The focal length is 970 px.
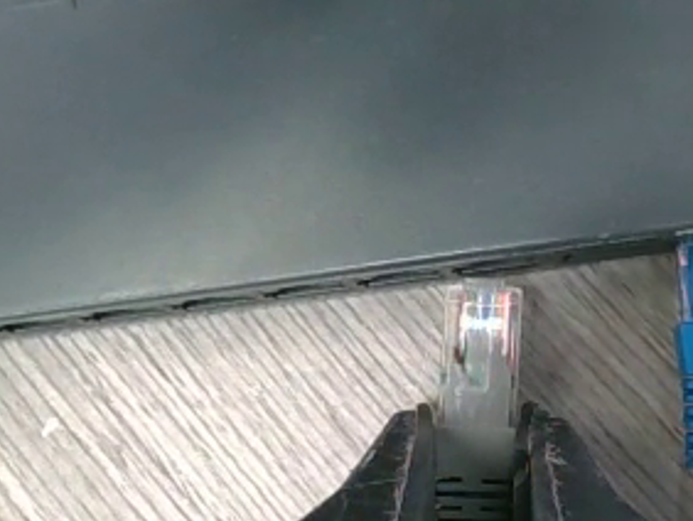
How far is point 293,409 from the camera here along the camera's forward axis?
15.9 centimetres

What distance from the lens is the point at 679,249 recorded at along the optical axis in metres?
0.133

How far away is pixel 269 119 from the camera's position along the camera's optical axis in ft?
0.464

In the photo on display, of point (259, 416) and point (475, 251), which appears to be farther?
point (259, 416)

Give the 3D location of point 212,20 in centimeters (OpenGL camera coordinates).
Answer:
(-1.9, 3.4, -14.6)

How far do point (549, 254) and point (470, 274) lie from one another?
0.056 ft

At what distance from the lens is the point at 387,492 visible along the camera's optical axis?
0.344 ft

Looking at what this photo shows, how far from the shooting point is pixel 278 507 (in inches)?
6.20

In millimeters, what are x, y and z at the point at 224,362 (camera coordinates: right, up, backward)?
(-20, -17, -163)

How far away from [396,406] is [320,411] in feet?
0.041

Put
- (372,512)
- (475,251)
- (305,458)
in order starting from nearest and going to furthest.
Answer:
(372,512) → (475,251) → (305,458)

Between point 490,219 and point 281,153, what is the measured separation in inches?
1.23

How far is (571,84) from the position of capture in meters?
0.131

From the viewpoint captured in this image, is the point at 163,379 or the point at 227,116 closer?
the point at 227,116

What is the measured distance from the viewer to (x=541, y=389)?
14.9 centimetres

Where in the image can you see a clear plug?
(482, 345)

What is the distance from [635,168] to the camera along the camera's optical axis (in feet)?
0.417
